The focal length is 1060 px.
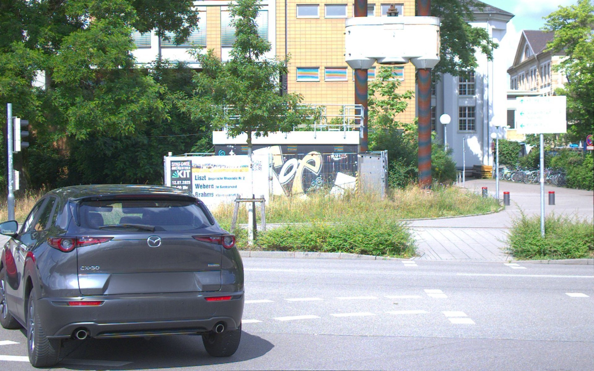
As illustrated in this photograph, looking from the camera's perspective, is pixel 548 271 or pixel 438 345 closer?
pixel 438 345

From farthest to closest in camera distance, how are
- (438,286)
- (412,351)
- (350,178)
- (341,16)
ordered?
(341,16), (350,178), (438,286), (412,351)

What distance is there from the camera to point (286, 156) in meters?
34.1

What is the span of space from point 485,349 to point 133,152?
108 feet

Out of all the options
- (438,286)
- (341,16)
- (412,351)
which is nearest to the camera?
(412,351)

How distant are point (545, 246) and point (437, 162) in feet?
60.5

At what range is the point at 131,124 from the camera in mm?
35992

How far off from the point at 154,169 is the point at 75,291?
1315 inches

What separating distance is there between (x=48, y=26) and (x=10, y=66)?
2.54 m

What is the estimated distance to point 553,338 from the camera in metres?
10.7

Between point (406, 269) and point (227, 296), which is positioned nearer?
point (227, 296)

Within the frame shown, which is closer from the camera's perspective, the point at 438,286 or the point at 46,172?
the point at 438,286

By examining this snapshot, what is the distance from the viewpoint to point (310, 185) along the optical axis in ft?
112

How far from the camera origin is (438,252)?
910 inches

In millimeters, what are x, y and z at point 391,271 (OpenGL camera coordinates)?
(1744, -1616, -19098)

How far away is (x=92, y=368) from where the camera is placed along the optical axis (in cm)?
861

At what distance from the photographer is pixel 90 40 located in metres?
34.7

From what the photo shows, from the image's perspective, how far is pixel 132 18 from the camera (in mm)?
36530

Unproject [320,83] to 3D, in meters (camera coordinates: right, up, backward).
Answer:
(1.50, 5.68, -61.34)

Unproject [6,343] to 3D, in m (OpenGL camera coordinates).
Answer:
(-2.82, -1.57, -10.39)

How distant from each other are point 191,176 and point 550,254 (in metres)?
14.8

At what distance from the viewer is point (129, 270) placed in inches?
323

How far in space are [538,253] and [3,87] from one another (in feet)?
60.6
